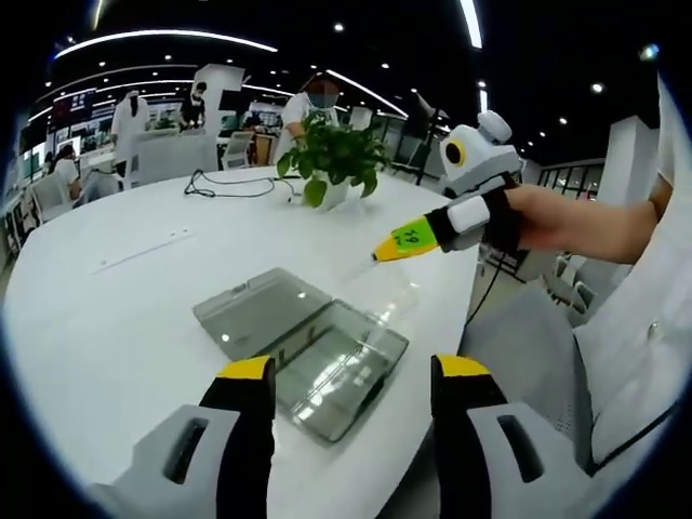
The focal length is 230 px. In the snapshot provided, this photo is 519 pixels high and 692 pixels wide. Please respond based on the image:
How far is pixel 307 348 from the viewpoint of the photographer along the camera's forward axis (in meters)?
0.276

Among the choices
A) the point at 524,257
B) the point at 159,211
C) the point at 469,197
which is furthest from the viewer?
the point at 524,257

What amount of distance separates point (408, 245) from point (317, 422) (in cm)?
19.9

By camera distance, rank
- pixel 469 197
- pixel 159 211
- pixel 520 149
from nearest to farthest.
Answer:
pixel 469 197 < pixel 159 211 < pixel 520 149

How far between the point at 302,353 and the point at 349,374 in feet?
0.216

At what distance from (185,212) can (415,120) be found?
199.6 cm

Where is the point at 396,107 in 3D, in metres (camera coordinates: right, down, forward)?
(1.100, -3.651, 4.570)

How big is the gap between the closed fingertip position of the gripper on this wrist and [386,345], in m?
0.179

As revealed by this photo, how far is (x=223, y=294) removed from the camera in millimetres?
278

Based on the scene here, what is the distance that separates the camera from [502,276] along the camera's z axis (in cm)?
239.8

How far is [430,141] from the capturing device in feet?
6.073

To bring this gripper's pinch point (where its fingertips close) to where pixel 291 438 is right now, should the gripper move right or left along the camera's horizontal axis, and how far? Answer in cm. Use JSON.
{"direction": "left", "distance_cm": 6.3}

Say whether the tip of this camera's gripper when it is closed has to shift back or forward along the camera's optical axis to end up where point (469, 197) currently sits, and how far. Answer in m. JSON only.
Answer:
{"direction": "forward", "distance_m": 0.047}

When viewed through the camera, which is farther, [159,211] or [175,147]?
[175,147]

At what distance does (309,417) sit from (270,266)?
0.286 m

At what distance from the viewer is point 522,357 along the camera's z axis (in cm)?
20.4

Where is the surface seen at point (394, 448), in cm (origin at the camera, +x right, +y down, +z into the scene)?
(4.6, 20.3, 17.8)

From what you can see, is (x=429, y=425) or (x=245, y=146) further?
(x=245, y=146)

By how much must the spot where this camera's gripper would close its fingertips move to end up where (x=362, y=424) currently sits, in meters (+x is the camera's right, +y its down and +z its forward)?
(0.010, 0.123, 0.086)

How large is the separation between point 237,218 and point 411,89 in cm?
509.3

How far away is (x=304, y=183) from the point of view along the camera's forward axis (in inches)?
38.70

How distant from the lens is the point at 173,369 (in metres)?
0.185

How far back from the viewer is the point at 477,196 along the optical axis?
0.158 m

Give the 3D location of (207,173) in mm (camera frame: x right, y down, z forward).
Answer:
(-699, -413, 894)

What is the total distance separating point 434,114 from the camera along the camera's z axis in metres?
1.735

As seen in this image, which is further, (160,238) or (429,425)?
(160,238)

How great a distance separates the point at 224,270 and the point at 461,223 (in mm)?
377
